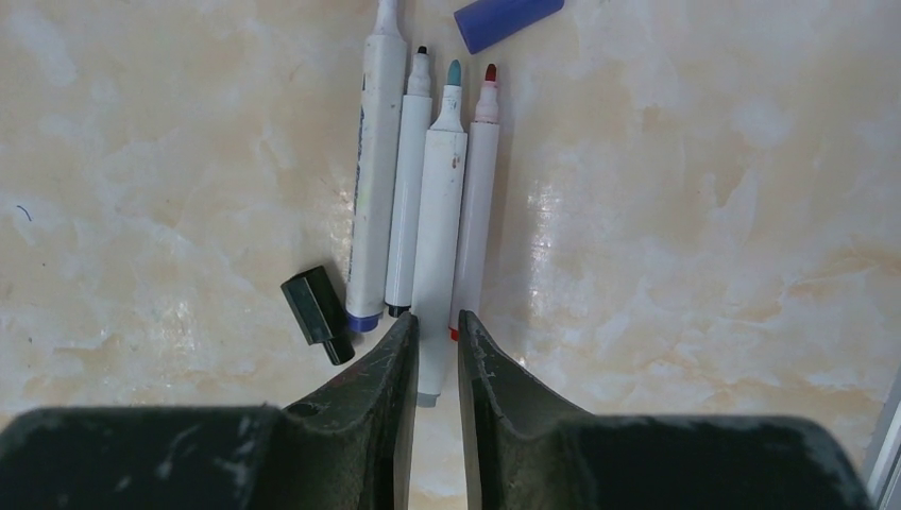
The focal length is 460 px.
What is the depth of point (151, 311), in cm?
16.8
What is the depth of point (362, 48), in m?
0.14
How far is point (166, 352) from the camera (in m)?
0.17
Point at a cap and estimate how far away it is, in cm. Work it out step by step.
Position in the image: (308, 291)
Edges: (300, 329), (342, 308)
Span in pixels = √((342 − 300)² + (329 − 308)²) = 47 px
Actual span ≈ 1.5 cm
Distance = focal length × actual span / span in pixels = 460 × 1.5 / 47 = 14.7 cm
